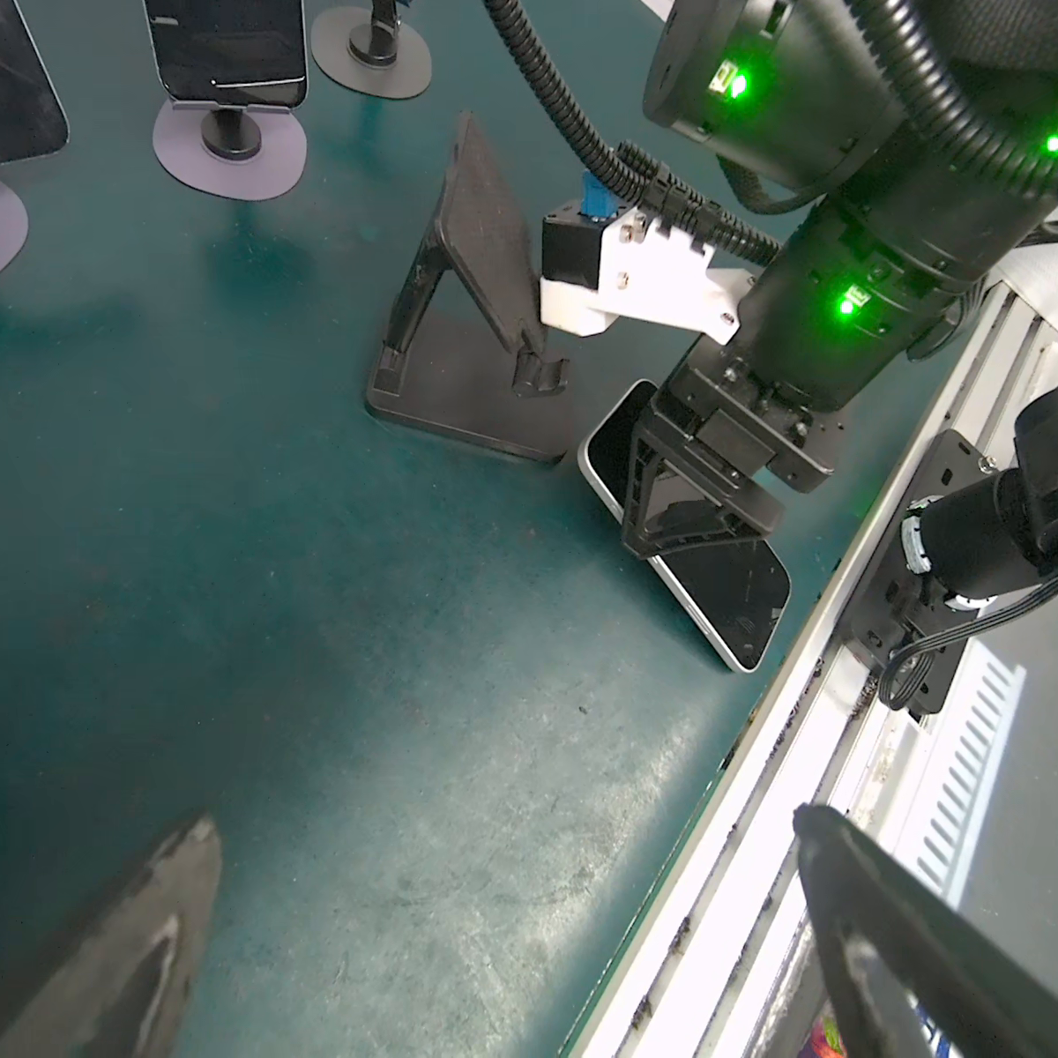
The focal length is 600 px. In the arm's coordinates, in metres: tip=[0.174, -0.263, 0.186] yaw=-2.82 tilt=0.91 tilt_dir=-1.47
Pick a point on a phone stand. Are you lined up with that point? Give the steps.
Phone stand: pixel (465, 404)
Spot straight below the gripper: (384, 812)
Offset right in the picture ~ 0.030 m
Offset up in the picture ~ 0.190 m
Picture right, in the arm's axes = (cos(yaw), sin(yaw)) = (cos(-2.82), sin(-2.82)) = (-0.949, -0.316)
Picture up, in the arm's axes = (-sin(yaw), cos(yaw)) = (0.316, -0.949)
Move = offset right * picture right + offset up * picture up = 0.030 * (-0.949, -0.316) + 0.190 * (0.316, -0.949) = (0.032, -0.190) m
New position = tip + move = (0.174, -0.263) + (0.032, -0.190) = (0.206, -0.453) m
Distance to move = sqrt(0.032**2 + (-0.190)**2) = 0.193 m
Lined up (within 0.02 m)? 0.193 >= 0.02, so no
